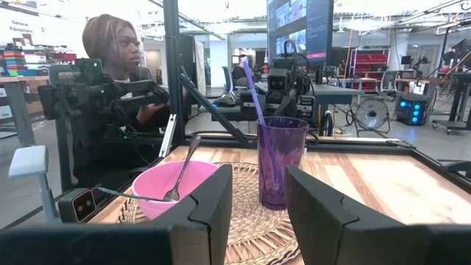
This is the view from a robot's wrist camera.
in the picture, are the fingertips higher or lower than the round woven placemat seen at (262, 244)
higher

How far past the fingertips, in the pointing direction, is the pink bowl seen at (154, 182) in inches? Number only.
10.8

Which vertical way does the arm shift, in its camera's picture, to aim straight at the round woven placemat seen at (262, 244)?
down

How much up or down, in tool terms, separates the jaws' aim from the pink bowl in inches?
6.9 down

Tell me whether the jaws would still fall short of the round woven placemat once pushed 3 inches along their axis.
yes

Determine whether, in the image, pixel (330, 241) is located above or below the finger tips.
below

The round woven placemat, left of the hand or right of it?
right

